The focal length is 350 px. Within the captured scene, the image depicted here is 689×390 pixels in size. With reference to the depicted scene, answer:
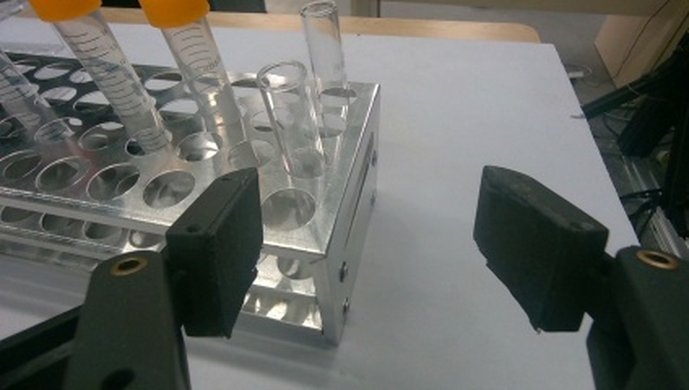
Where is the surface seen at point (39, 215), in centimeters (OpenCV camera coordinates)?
(-13.9, 0.9, 16.0)

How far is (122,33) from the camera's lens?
415 millimetres

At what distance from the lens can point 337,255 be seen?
0.126 meters

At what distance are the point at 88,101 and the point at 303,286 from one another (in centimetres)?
14.1

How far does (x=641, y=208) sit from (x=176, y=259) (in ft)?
4.444

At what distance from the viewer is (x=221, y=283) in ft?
0.237

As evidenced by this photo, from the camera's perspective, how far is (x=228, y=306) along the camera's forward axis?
0.076 m

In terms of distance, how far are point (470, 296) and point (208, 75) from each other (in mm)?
154

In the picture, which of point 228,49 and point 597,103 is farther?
point 597,103

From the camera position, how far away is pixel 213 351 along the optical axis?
0.160m

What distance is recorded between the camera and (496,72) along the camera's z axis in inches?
12.52

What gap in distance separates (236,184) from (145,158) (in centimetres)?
7.4

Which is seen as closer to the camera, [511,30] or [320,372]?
[320,372]

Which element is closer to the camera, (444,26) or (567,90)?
(567,90)

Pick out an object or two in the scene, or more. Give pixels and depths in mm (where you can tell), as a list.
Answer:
- rack (358, 236)
- orange-capped tubes (106, 73): 145 mm

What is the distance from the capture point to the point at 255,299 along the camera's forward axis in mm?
162

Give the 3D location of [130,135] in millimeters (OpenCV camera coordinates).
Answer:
(-91, -25, 150)

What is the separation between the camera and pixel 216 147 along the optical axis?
5.59 inches
